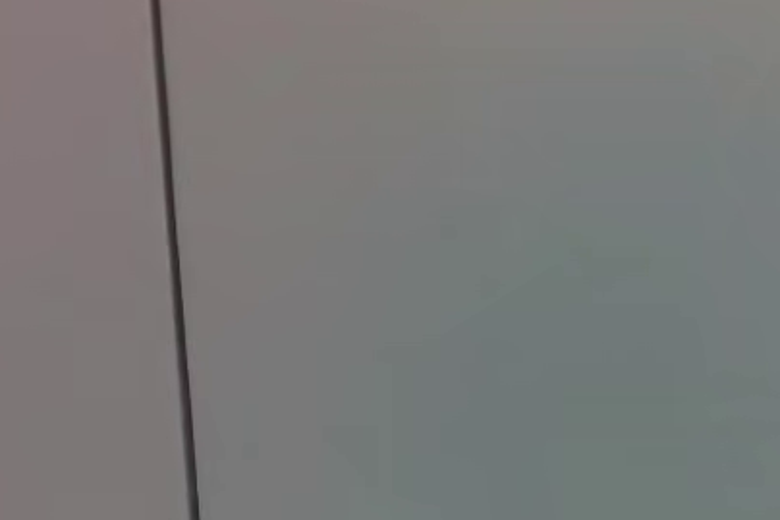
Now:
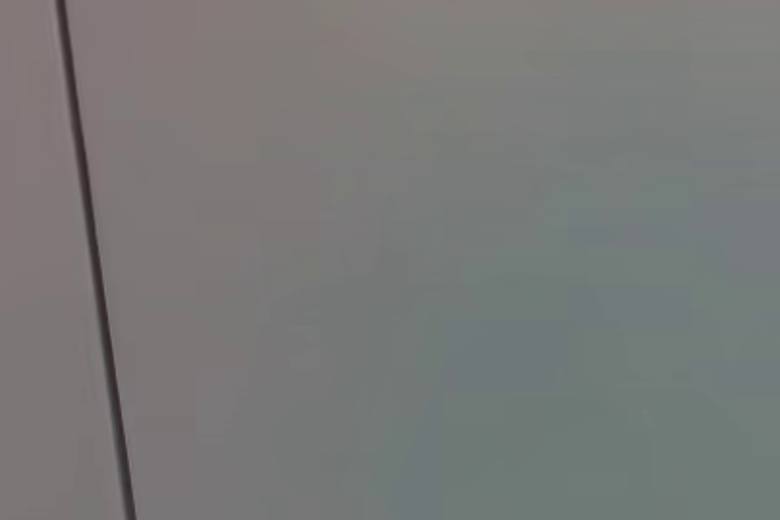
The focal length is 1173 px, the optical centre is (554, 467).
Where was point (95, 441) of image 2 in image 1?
[161, 392]
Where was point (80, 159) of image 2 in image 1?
[163, 110]
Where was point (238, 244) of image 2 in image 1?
[313, 205]
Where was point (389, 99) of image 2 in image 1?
[472, 68]
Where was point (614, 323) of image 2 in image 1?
[684, 307]
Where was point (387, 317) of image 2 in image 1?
[456, 287]
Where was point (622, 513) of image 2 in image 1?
[679, 498]
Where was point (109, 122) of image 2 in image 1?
[193, 75]
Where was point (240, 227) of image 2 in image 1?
[316, 187]
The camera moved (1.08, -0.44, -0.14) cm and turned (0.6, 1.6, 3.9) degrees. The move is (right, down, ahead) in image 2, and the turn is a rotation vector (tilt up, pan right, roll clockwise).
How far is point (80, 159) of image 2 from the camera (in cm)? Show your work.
Same point in image 1: (163, 110)
Lens distortion: small
With the camera's turn undone = (163, 110) rotated by (-0.6, -1.6, -3.9) degrees = (104, 149)
Disparity in x = 104 - 80 = 24 px
Pixels from centre = 104 - 554 = -450 px
Depth = (focal length * move right - pixels from centre * move ahead) / disparity = (1173 * 1.08 - (-450) * (-0.14)) / 24 = (1266.84 - 63) / 24 = 1203.84 / 24 = 50.2 cm
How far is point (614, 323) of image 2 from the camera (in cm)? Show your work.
Same point in image 1: (684, 307)
Lens distortion: small
With the camera's turn undone = (684, 307) rotated by (-0.6, -1.6, -3.9) degrees = (640, 313)
Disparity in x = 640 - 614 = 26 px
Pixels from centre = 640 - 554 = 86 px
Depth = (focal length * move right - pixels from centre * move ahead) / disparity = (1173 * 1.08 - 86 * (-0.14)) / 26 = (1266.84 - (-12.04)) / 26 = 1278.88 / 26 = 49.2 cm
